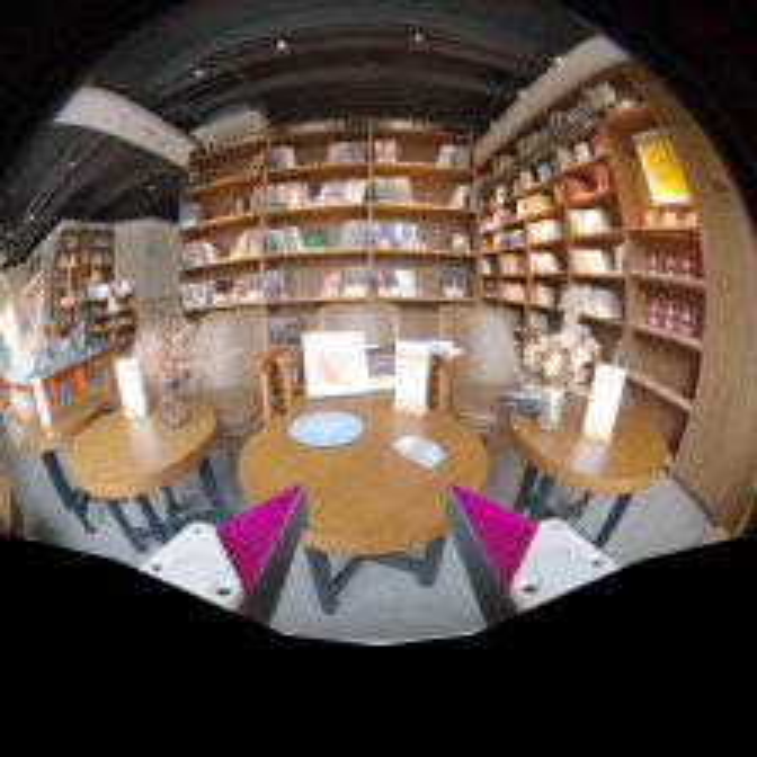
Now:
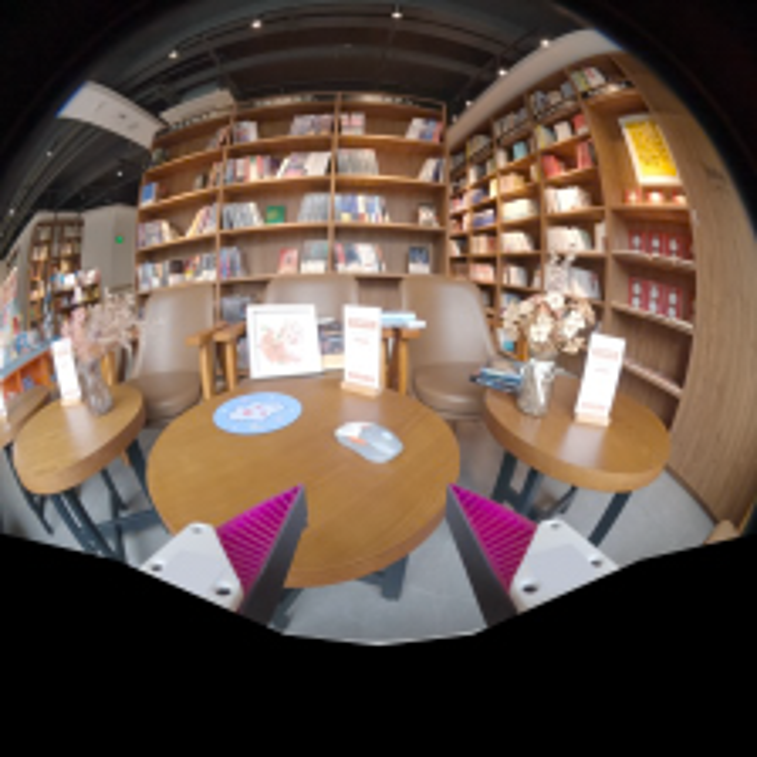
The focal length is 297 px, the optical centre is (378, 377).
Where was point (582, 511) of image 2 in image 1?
[595, 517]
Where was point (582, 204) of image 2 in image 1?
[603, 226]
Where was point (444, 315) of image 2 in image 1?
[477, 341]
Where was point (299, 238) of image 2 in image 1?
[340, 262]
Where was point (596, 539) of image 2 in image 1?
[600, 540]
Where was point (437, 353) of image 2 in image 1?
[471, 375]
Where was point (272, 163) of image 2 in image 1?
[311, 190]
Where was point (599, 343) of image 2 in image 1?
[604, 371]
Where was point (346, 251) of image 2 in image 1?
[385, 276]
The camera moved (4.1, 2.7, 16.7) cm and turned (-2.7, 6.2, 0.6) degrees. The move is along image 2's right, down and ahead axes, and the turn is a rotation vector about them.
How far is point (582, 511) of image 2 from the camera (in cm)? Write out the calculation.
In image 1: (595, 517)
Lens distortion: too large to triangulate
Estimated depth ≈ 89.2 cm
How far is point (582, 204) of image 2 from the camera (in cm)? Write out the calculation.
In image 1: (603, 226)
Lens distortion: too large to triangulate
Estimated depth ≈ 155.8 cm
